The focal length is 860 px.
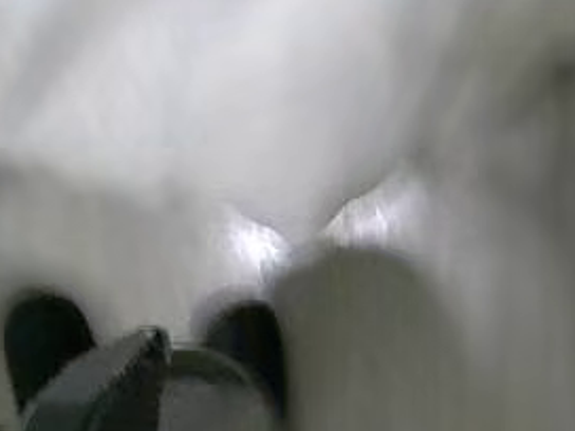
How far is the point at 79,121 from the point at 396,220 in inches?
15.69

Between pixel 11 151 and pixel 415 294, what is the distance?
40.5 cm

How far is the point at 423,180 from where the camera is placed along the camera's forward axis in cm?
60.4

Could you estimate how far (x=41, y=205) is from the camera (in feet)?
2.066

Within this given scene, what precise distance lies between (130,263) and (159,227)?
0.111ft

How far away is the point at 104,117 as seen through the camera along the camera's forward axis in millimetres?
228

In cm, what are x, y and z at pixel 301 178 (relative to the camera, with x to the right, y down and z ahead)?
(0.4, -0.9, 21.6)

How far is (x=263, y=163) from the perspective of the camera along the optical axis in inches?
8.56

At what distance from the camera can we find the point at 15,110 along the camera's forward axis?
235 millimetres

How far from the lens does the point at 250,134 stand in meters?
0.214

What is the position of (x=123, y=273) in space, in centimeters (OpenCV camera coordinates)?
(-11.7, 4.2, 62.5)

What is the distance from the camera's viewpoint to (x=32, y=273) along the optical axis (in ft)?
2.074

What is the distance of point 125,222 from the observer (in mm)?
623

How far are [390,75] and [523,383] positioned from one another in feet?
1.519

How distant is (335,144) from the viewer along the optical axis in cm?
20.8

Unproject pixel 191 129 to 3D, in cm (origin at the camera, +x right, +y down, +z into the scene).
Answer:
(-2.4, -2.2, 22.0)
